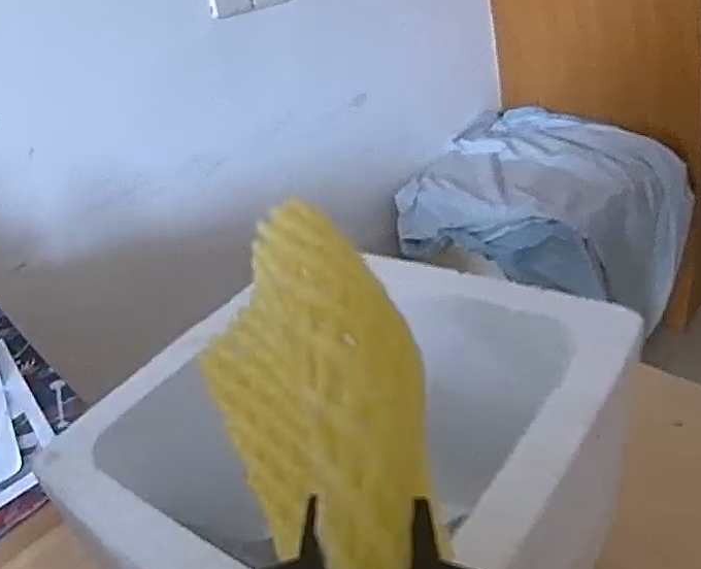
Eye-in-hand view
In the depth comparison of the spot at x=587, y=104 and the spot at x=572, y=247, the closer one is the spot at x=572, y=247.
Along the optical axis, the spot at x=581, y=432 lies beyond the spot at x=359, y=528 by 0.09 m.
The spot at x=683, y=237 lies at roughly 1.36 m from the camera.
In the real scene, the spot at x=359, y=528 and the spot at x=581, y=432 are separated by 0.11 m, point to point.
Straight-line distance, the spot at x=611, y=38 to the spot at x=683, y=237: 0.51 m.
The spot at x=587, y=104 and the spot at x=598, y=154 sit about 0.23 m from each other.
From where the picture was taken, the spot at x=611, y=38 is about 1.36 m away.
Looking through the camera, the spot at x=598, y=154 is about 1.35 m away.
